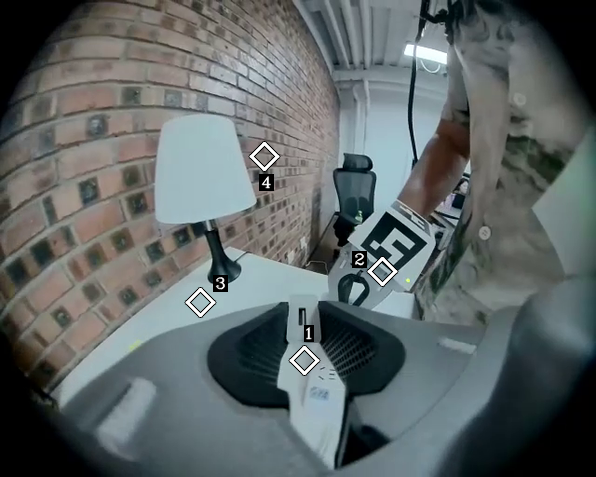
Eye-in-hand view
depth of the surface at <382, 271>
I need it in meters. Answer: 0.161 m.
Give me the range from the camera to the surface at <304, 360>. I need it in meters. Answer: 0.184 m.
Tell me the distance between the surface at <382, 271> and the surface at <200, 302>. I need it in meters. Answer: 0.366 m.
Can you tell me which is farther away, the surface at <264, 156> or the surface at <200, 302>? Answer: The surface at <264, 156>.
